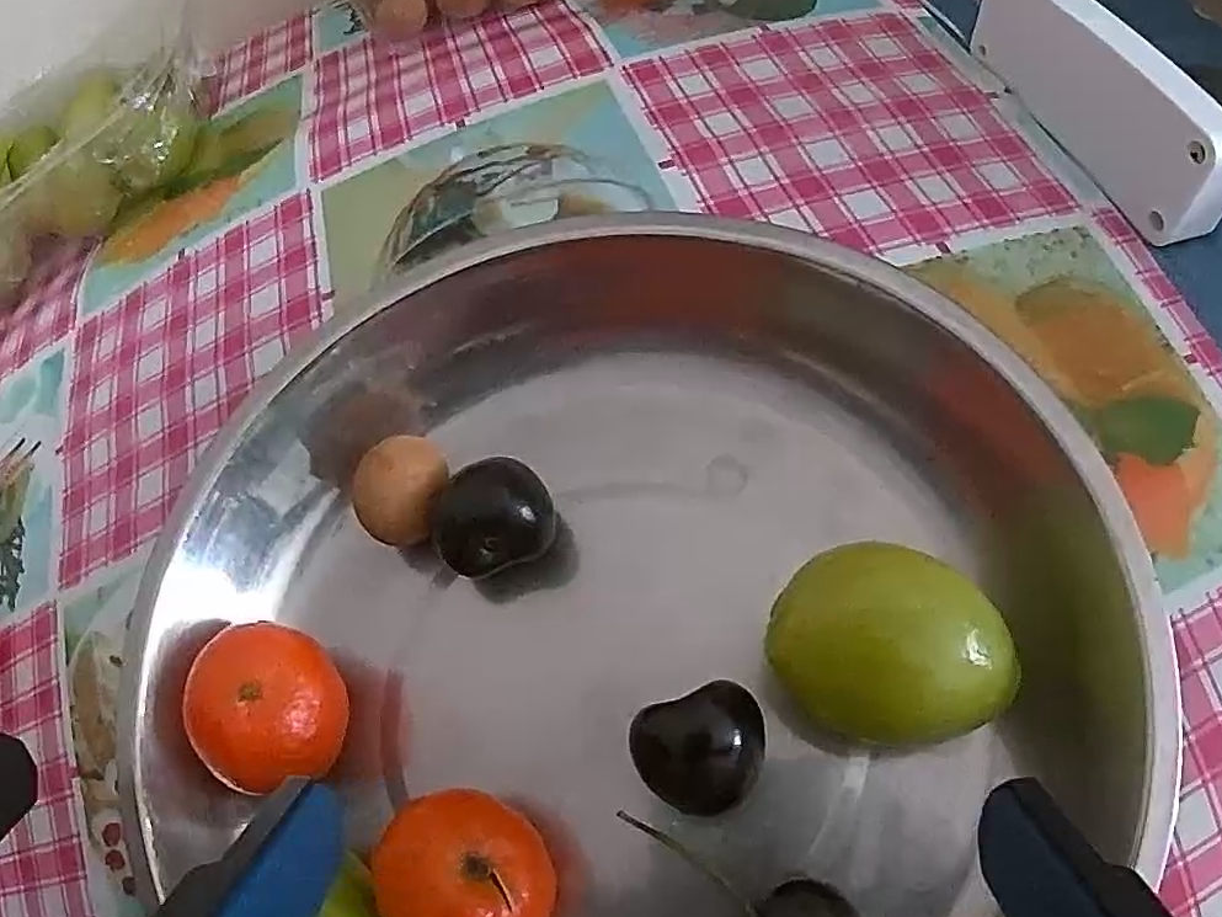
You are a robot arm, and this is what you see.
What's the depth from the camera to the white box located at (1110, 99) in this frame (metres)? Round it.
0.18m
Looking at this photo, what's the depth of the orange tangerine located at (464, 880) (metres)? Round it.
0.13m
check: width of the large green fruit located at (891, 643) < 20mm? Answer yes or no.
no
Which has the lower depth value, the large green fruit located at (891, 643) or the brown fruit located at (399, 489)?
the large green fruit
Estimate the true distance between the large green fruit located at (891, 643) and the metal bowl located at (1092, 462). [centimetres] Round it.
6cm
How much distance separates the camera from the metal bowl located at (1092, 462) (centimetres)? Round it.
14cm
